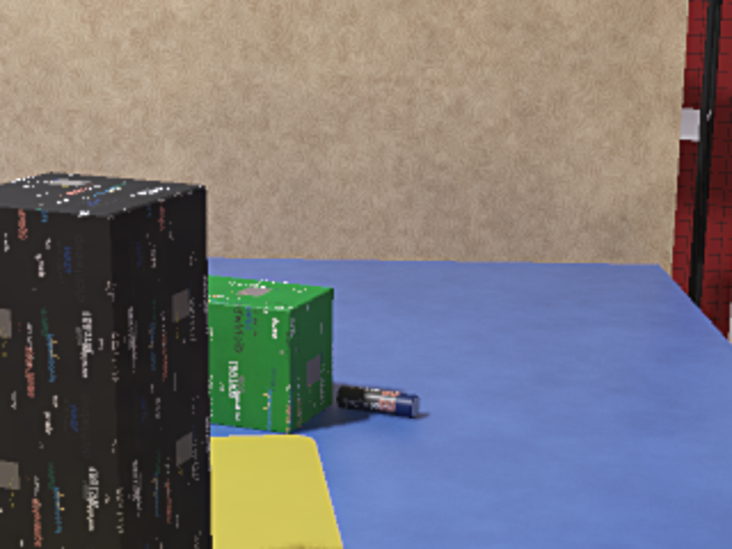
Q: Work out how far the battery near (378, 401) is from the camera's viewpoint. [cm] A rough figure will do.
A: ~93cm
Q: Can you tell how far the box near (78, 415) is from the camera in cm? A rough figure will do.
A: ~58cm
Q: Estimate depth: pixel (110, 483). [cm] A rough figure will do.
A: ~59cm
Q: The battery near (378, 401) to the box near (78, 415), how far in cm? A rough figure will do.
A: ~36cm
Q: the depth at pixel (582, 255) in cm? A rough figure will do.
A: ~138cm
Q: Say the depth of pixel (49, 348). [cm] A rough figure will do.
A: ~58cm
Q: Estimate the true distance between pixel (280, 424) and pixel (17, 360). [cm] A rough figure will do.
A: ~32cm
